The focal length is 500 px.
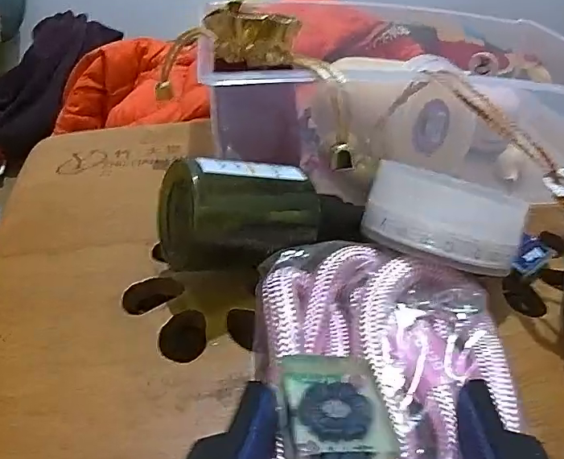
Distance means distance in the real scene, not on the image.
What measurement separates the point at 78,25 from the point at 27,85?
0.202 metres

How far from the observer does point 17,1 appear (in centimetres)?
146.3

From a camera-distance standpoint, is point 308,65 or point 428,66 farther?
point 428,66

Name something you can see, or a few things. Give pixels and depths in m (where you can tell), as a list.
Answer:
- round wooden table [63,328]: 0.179 m
- pink rope pack [409,328]
- dark green jar [240,220]: 0.171 m
- white round tub [442,224]: 0.166 m

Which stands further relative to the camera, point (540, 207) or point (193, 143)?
point (193, 143)

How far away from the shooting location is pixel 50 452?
137 millimetres

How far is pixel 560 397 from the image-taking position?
154 millimetres

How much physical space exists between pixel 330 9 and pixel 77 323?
10.01 inches

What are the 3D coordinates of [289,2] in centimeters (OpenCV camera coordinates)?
(0.0, -15.2, 30.9)

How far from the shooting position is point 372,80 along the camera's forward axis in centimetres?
18.9

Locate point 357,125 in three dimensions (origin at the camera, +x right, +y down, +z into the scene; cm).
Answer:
(3.1, -4.4, 20.3)

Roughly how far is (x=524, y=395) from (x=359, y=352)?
68mm

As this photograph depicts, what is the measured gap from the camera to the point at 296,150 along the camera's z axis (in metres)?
0.207

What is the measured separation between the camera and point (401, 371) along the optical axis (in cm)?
13.9

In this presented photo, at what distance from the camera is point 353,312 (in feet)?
0.522

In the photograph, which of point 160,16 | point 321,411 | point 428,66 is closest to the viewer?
point 321,411

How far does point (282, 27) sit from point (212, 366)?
135 mm

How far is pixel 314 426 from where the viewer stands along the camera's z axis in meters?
0.111
